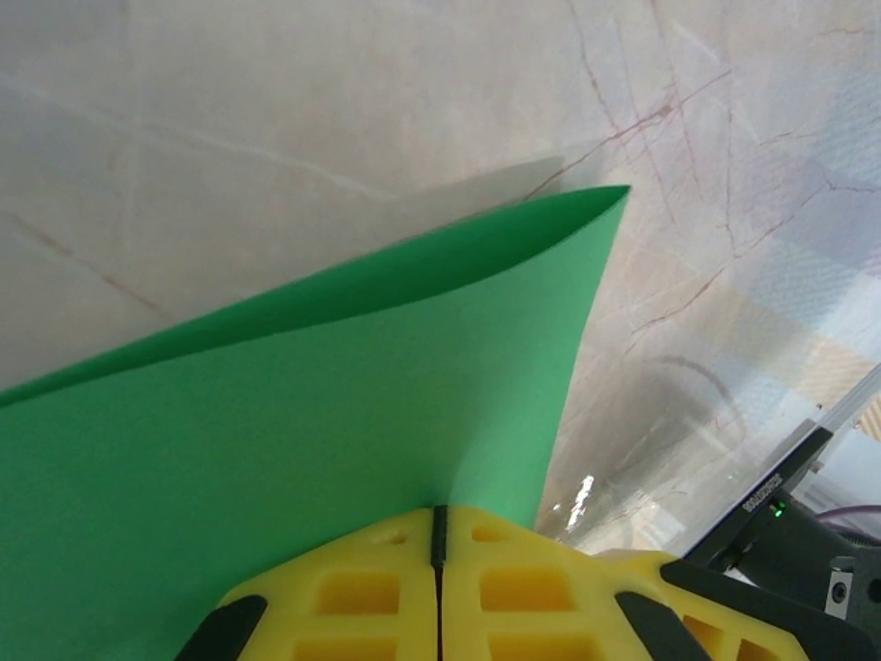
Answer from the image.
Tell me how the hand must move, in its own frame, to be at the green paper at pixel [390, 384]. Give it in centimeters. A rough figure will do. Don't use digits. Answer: left: one centimetre, then up: four centimetres, then back: one centimetre
